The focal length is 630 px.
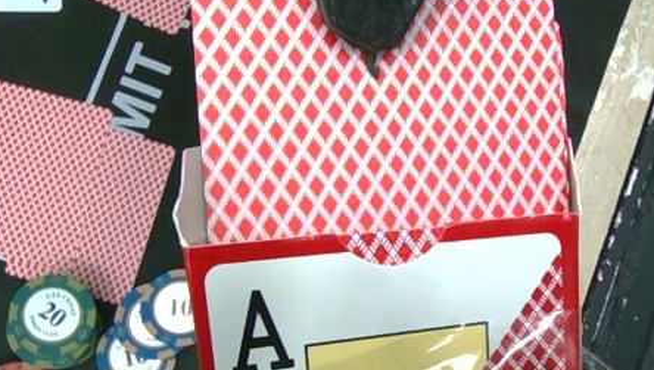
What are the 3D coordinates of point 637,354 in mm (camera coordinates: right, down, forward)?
(177, 96, 331)

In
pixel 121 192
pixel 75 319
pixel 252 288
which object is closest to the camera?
pixel 252 288

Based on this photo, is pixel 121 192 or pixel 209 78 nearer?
pixel 209 78

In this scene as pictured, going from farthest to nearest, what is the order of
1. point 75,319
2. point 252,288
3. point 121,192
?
point 121,192 > point 75,319 > point 252,288

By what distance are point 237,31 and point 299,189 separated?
0.087 ft

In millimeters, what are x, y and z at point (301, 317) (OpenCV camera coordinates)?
(-4, 21, 100)

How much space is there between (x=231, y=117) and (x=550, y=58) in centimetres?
5.5

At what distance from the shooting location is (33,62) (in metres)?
0.369

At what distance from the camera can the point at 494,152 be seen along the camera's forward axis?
10.6 cm

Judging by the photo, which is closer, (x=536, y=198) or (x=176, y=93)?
(x=536, y=198)

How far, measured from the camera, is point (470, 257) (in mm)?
102

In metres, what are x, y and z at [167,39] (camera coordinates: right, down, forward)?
(-0.082, -0.076, 0.366)

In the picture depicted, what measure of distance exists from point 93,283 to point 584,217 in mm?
269

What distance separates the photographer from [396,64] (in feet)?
0.351

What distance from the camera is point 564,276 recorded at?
0.103m

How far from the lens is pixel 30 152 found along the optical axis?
0.363 m

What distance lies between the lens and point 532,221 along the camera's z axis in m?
0.103

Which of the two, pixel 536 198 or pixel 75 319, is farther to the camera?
pixel 75 319

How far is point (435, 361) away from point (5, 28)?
1.120 ft

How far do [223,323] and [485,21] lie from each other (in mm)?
66

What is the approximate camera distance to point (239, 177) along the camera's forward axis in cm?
10.4

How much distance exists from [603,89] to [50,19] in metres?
0.301

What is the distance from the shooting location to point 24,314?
336 mm
